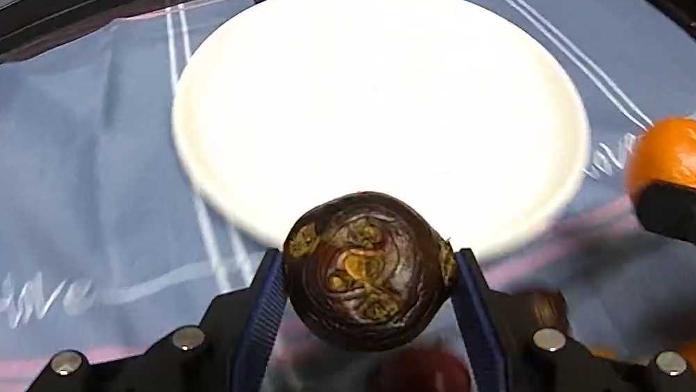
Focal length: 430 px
(1) How far from the camera would you say the white plate is?
Solution: Close to 28.9 centimeters.
(2) Estimate the dark purple round fruit's real width, not how big it looks in the image.
Solution: About 4.5 centimeters.
(3) depth of the dark purple round fruit
Solution: Looks like 10.3 centimeters.
(4) How far is the blue tablecloth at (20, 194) from me, looking through this camera?
Solution: Roughly 20.6 centimeters from the viewpoint.
